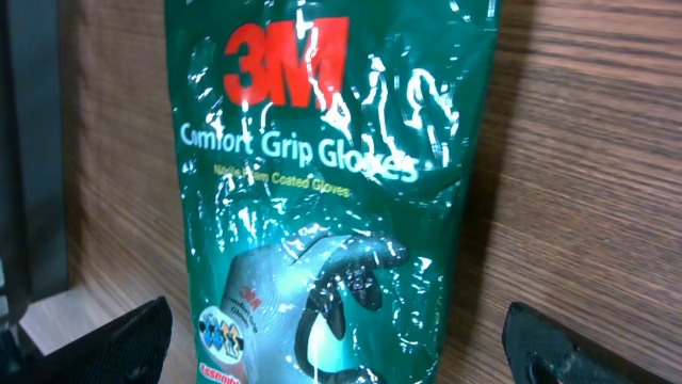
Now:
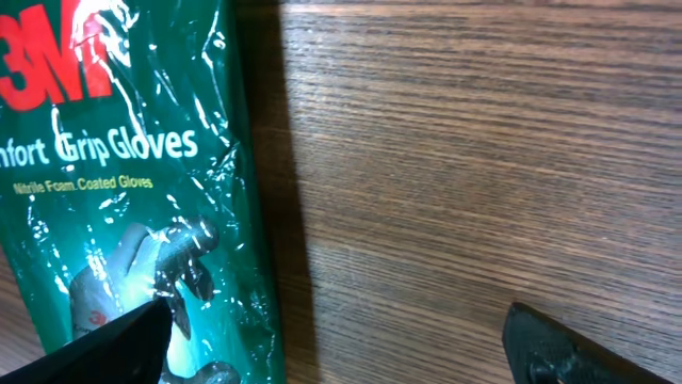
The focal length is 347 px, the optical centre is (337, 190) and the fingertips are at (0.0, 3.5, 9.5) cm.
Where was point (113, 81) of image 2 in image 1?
[341, 99]
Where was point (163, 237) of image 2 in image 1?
[341, 243]
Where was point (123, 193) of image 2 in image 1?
[313, 195]
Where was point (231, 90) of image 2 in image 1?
[471, 133]
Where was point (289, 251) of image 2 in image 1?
[459, 283]
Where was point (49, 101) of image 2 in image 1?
[268, 101]
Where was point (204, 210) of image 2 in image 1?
[398, 231]
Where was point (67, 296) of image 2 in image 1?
[227, 268]
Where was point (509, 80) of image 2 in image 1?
out of view
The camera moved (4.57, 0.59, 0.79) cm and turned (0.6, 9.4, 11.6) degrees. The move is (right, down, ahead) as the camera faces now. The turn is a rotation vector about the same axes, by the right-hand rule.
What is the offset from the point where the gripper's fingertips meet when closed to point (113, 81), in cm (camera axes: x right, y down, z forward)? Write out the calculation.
Same point in image 1: (341, 99)
Lens distortion: small
With the camera's turn undone = (341, 99) rotated by (-0.6, -9.4, -11.6) degrees = (266, 108)
Shift in x = 266 − 113 = 153 px
Pixels from centre = 266 − 337 = -71 px
Depth = (focal length × move right − pixels from centre × move ahead) / shift = (347 × 4.57 − (-71) × 0.79) / 153 = (1585.79 − (-56.09)) / 153 = 1641.88 / 153 = 10.7 cm
Right of the camera = (x − centre x) × depth / focal length = (113 − 337) × 10.7 / 347 = -6.9 cm
Down from the camera = (y − centre y) × depth / focal length = (81 − 190) × 10.7 / 347 = -3.4 cm
Offset = (right, down, depth) − fingertips = (-6.9, -3.4, 10.7) − (0.0, 3.5, 9.5) = (-6.9, -6.9, 1.2) cm
Between the fingers? no
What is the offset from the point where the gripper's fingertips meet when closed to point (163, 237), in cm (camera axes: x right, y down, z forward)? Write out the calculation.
Same point in image 1: (341, 243)
Lens distortion: small
With the camera's turn undone = (341, 243) rotated by (-0.6, -9.4, -11.6) degrees = (295, 251)
Shift in x = 295 − 163 = 132 px
Pixels from centre = 295 − 337 = -42 px
Depth = (focal length × move right − pixels from centre × move ahead) / shift = (347 × 4.57 − (-42) × 0.79) / 132 = (1585.79 − (-33.18)) / 132 = 1618.97 / 132 = 12.3 cm
Right of the camera = (x − centre x) × depth / focal length = (163 − 337) × 12.3 / 347 = -6.2 cm
Down from the camera = (y − centre y) × depth / focal length = (237 − 190) × 12.3 / 347 = 1.7 cm
Offset = (right, down, depth) − fingertips = (-6.2, 1.7, 12.3) − (0.0, 3.5, 9.5) = (-6.2, -1.8, 2.8) cm
Between the fingers? no
